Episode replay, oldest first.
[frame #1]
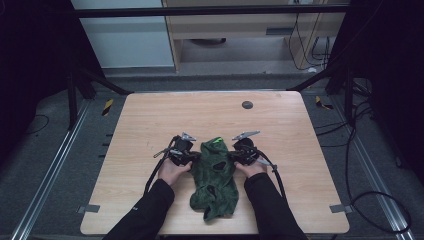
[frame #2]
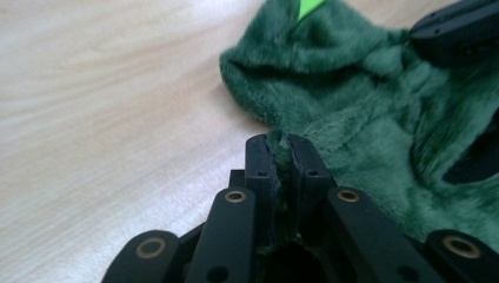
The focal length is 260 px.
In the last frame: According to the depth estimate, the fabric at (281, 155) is 0.093m from the camera.
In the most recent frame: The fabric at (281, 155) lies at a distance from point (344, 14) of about 0.080m.
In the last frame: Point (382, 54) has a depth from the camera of 0.118m.
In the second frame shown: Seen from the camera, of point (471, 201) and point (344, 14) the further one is point (344, 14).
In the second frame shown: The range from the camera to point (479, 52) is 0.122m.
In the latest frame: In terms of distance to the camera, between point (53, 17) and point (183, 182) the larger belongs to point (53, 17).
